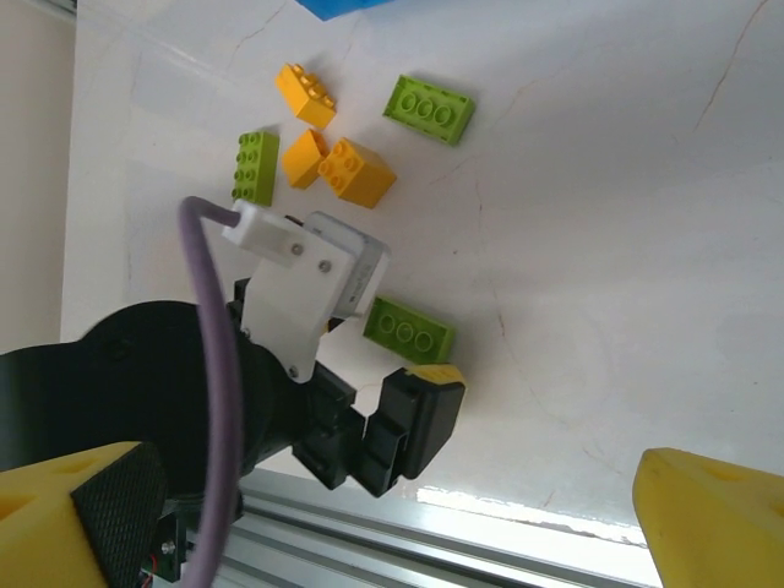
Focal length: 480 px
Prompt: Suppose another picture is butted against this photo's left edge. Is the green lego at (257, 158) nearer that shared border than the opposite edge?
Response: Yes

Prompt: After mirroring the image left-to-right, would the green lego at (257, 158) sit to the right or left of the green brick at (429, 109)?
Response: Right

Prompt: Would you disagree or agree with calling it a mistake to say the orange-yellow lego at (300, 162) is right of the gripper from the camera's view?
Response: Agree

Prompt: Which would survive longer if the image were gradually cropped from the left: the orange-yellow lego at (300, 162) or the green brick at (429, 109)?
Response: The green brick

